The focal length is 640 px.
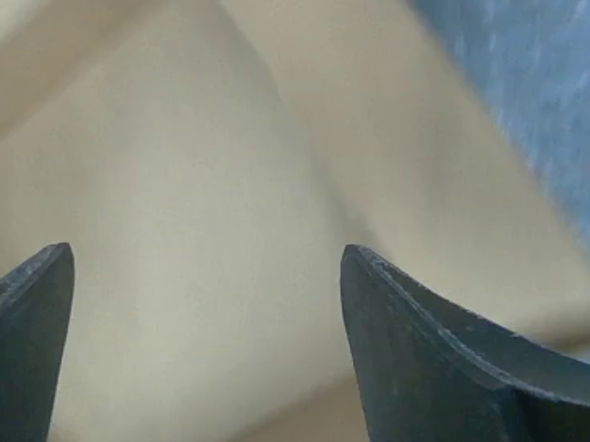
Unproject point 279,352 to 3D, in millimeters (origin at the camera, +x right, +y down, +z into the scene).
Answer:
(-8, 57, 286)

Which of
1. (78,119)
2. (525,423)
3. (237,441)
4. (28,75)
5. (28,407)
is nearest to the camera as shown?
(525,423)

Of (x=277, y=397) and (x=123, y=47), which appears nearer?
(x=123, y=47)

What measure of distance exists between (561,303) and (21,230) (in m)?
0.228

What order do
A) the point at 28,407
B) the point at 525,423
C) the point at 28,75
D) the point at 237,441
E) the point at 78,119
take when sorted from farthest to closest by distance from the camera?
the point at 237,441 → the point at 78,119 → the point at 28,75 → the point at 28,407 → the point at 525,423

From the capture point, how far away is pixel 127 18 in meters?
0.258

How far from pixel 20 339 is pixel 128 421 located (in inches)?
8.55

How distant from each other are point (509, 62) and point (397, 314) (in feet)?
0.557

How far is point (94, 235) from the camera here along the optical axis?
0.286 metres

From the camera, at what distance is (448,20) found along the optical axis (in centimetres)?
24.6

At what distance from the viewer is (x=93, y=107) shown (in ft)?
0.892

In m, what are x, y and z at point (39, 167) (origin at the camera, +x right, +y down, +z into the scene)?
(-0.119, -0.025, 0.282)

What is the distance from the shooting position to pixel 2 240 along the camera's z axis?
29.4 centimetres

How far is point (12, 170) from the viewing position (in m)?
0.285

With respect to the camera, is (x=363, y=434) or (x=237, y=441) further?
(x=237, y=441)

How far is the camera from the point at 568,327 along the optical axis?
213 mm

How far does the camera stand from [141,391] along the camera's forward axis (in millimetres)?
301

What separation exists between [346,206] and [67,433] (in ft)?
0.595

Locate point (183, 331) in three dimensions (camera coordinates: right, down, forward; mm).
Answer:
(-51, 50, 290)

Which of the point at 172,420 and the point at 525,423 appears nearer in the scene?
the point at 525,423

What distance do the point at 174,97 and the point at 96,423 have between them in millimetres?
165

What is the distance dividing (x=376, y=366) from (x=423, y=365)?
0.027 m

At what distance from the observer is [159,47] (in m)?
0.262
